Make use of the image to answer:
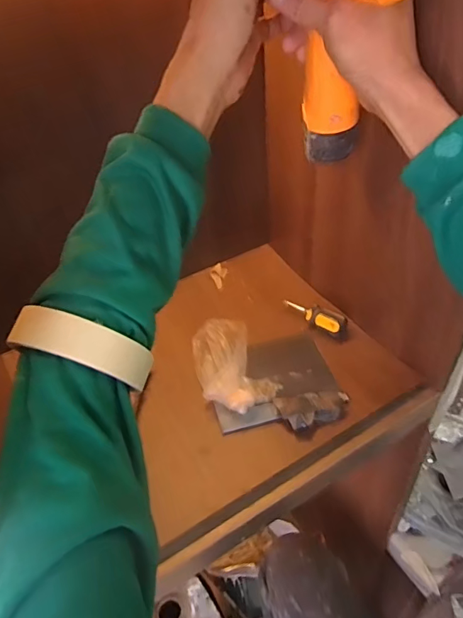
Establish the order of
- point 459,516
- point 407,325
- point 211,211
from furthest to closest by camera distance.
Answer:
point 459,516 > point 211,211 > point 407,325

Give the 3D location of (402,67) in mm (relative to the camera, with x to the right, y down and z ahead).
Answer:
(119, -167, 322)

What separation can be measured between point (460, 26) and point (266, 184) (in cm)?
34.5

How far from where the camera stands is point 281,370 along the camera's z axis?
0.547m

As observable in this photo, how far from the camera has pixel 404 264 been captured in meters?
0.477

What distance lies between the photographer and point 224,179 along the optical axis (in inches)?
25.39

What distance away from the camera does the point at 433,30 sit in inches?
13.78

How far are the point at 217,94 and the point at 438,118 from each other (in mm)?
154

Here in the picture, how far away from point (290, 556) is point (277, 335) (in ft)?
1.214

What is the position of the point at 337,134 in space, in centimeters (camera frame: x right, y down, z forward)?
(9.3, -15.3, 40.7)

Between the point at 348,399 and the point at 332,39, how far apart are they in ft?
1.090

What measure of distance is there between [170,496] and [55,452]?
0.206 metres

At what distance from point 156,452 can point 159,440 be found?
0.60 inches

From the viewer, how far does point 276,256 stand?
683 millimetres

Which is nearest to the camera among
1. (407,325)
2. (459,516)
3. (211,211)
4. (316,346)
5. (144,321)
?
(144,321)

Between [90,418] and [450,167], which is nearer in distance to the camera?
[90,418]

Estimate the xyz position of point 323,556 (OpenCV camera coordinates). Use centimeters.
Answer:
(13.7, 37.1, 70.0)

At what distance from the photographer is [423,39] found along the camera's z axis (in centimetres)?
35.9

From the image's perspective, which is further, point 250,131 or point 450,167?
point 250,131

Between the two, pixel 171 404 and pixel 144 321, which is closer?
pixel 144 321

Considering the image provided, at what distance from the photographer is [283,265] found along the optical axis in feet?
2.196

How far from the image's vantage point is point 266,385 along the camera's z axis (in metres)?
0.514

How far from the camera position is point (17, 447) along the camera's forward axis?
249mm
